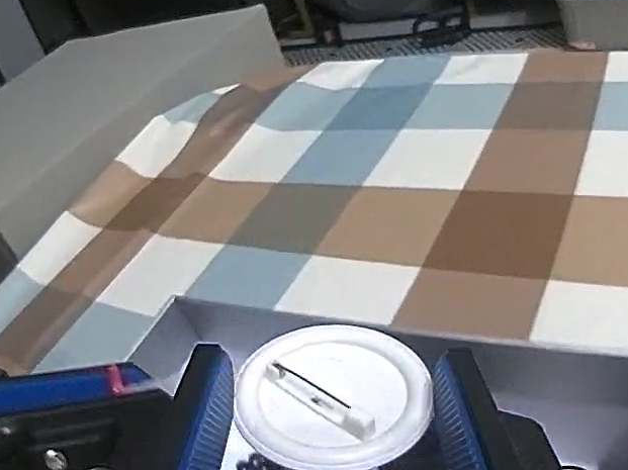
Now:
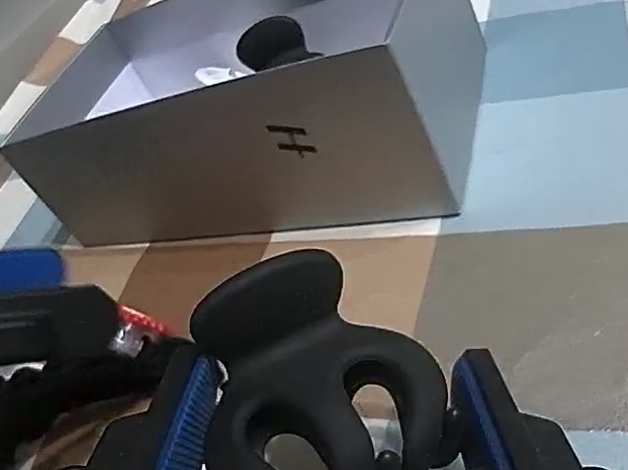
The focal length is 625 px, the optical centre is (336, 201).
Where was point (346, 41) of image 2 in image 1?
hidden
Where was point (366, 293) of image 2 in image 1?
out of view
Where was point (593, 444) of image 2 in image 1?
out of view
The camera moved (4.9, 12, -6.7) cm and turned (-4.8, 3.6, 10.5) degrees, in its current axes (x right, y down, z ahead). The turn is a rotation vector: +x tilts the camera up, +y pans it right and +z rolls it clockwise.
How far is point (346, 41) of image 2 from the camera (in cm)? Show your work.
Match in image 1: hidden, so can't triangulate
Estimated depth ≈ 26.8 cm
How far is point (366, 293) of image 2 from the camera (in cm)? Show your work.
Match in image 1: out of view, so can't triangulate
Estimated depth ≈ 18.7 cm
